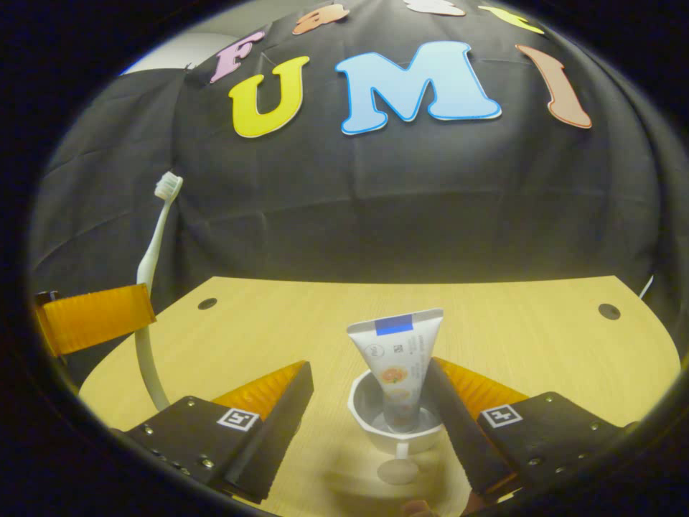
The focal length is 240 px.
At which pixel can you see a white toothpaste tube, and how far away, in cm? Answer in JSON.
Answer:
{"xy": [399, 367], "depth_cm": 10.4}

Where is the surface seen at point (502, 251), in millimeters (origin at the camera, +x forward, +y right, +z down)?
(398, 326, -19)

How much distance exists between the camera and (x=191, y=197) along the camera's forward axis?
2.340 ft

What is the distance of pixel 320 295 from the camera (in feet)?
1.473

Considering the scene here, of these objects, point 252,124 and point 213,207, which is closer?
point 252,124

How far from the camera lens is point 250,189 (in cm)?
61.0

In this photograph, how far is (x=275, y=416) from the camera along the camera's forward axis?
0.076 metres

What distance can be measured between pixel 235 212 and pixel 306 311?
1.516 feet

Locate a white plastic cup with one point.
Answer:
(365,419)

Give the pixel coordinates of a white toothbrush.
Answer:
(148, 264)

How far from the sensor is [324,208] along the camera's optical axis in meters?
0.537

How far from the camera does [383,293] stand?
0.419 meters

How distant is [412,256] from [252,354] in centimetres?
37.9

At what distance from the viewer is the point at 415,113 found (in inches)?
14.84

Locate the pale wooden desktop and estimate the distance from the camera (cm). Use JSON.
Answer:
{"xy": [529, 345], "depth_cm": 20.8}

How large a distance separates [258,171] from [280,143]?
0.375ft

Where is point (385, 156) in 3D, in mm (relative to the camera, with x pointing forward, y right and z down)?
(438, 81, -245)

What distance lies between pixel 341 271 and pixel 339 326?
242 mm

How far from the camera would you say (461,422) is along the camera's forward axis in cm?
6.4

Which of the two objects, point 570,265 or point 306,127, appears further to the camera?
point 306,127

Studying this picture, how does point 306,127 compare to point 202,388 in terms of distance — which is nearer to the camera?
point 202,388
